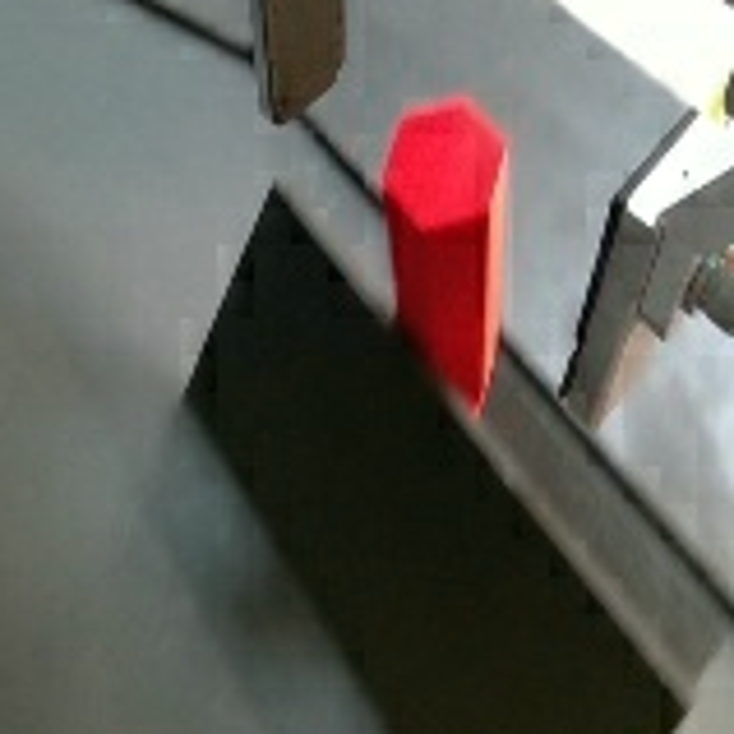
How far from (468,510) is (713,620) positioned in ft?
0.300

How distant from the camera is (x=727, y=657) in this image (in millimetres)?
289

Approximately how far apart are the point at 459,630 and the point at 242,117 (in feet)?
1.017

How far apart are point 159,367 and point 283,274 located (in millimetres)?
43

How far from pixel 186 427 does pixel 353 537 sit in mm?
50

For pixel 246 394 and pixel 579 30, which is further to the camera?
pixel 579 30

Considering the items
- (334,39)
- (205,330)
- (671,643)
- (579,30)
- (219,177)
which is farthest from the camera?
(579,30)

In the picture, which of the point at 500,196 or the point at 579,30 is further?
the point at 579,30

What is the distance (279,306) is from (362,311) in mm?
24

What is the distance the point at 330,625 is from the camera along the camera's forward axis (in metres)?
0.157

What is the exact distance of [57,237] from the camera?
0.201 m

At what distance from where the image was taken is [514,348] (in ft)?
1.259

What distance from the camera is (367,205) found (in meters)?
0.434

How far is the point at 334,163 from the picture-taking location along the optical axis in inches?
17.80

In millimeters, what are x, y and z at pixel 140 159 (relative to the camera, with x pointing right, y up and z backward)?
(-85, 59, -274)

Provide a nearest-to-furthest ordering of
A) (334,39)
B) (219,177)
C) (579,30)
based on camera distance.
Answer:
(334,39), (219,177), (579,30)

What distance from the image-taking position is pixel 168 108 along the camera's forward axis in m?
0.337

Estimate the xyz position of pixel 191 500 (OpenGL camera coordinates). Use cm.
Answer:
(-3.8, -2.2, -16.0)

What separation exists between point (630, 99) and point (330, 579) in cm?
38.8

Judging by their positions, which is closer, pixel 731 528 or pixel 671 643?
pixel 671 643

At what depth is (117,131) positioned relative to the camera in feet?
0.917

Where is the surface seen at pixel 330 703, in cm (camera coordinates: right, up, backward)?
(-0.7, -5.0, -14.4)

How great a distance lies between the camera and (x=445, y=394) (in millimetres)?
142
